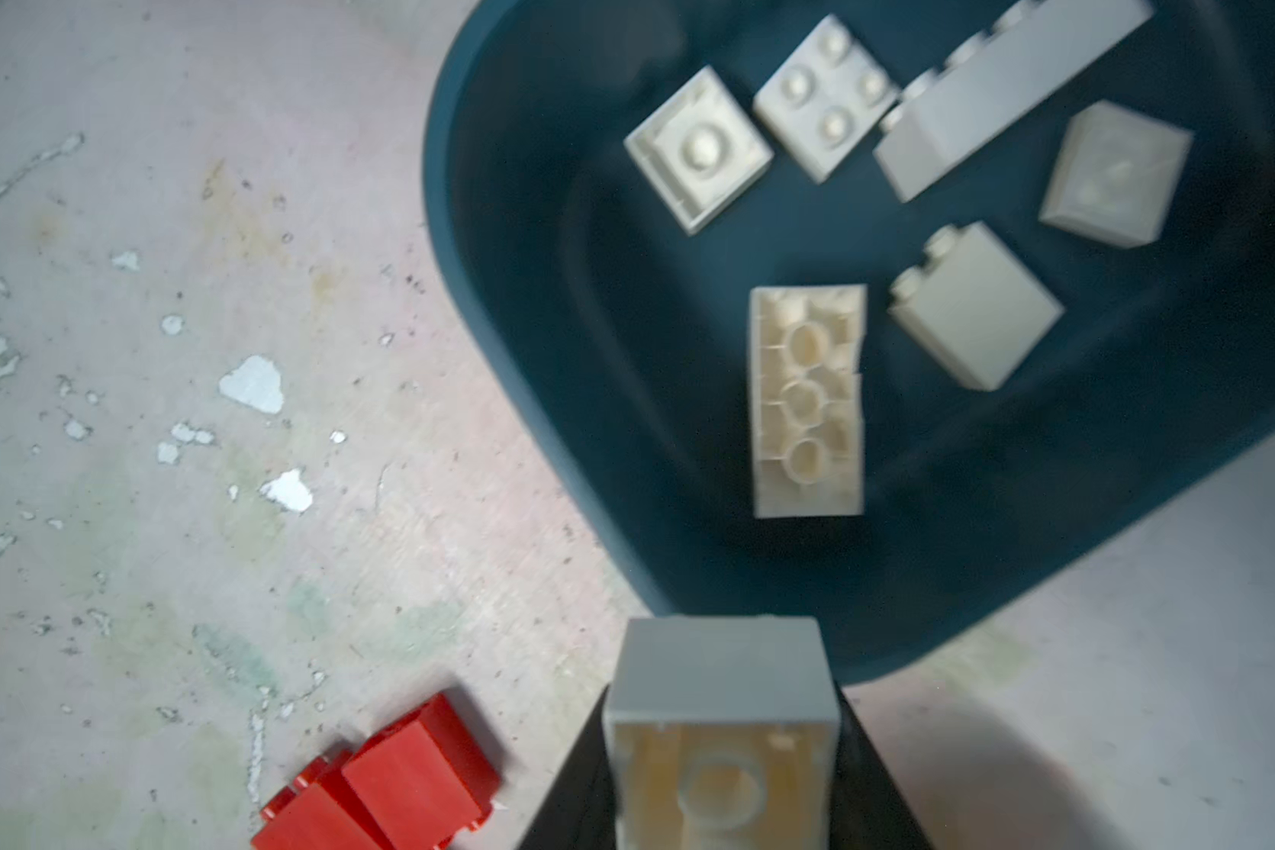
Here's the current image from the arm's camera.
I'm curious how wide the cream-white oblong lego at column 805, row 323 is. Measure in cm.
Approximately 3.4 centimetres
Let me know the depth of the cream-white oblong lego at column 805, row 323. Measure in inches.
Approximately 6.0 inches
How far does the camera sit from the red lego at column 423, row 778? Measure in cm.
Approximately 17.0 centimetres
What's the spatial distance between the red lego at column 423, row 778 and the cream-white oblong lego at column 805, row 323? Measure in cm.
Approximately 18.6 centimetres
